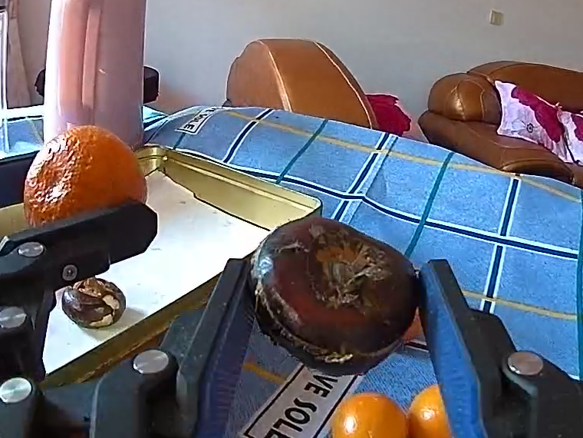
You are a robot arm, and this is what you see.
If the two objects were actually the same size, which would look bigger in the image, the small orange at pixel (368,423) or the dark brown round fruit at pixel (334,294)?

The dark brown round fruit.

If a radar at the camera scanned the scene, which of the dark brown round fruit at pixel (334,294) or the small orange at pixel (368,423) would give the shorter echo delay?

The dark brown round fruit.

